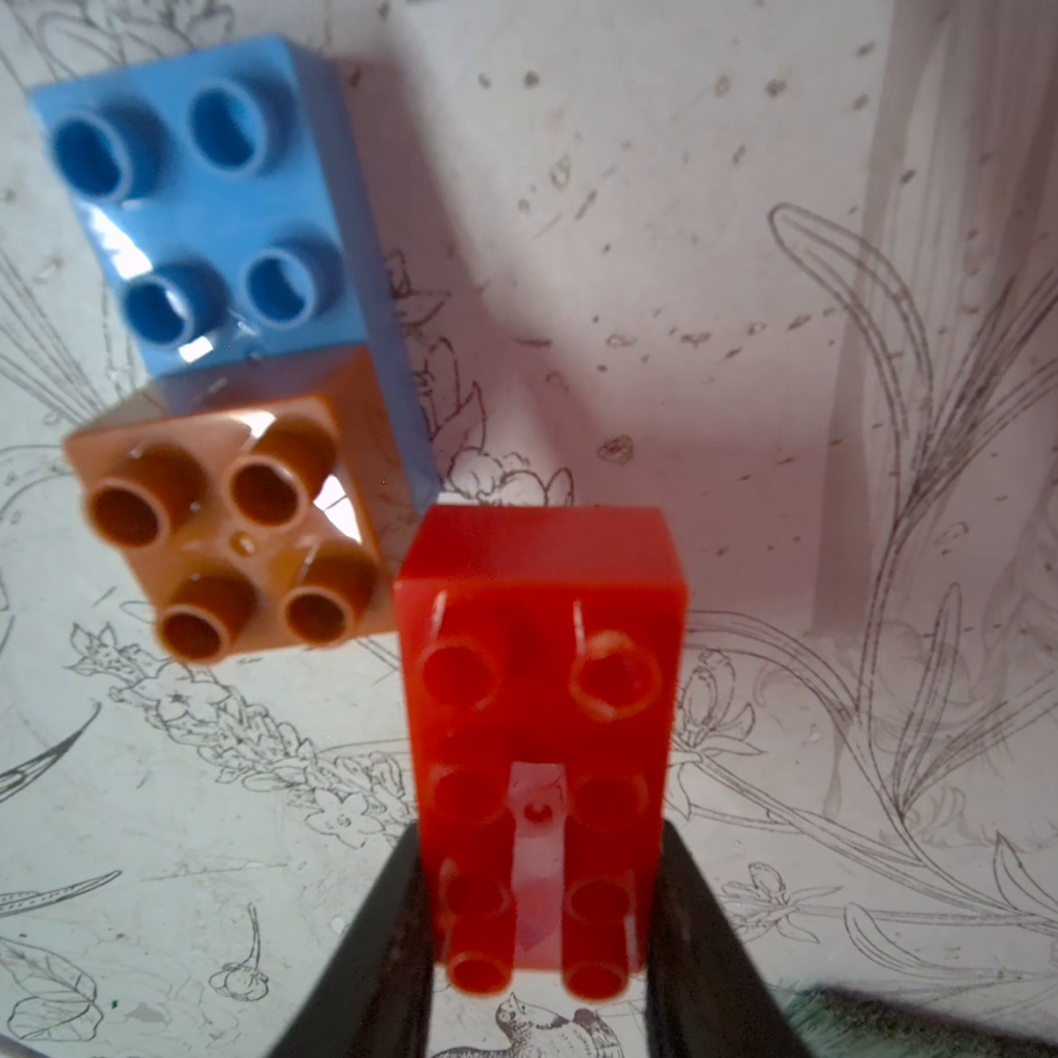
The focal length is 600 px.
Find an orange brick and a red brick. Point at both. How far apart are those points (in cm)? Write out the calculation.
Orange brick: pixel (235, 530), depth ≈ 7.0 cm
Red brick: pixel (535, 641), depth ≈ 6.5 cm
Gap in the image plane ≈ 3.7 cm
Depth gap = 7.0 − 6.5 = 0.5 cm
Distance = √(gap in the image plane² + depth gap²) = √(3.7² + 0.5²) = 3.7 cm
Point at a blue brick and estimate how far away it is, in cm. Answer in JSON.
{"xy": [199, 200], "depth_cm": 7.2}
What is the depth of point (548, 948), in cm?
8.1
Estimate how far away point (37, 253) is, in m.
0.093
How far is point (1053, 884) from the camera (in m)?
0.173
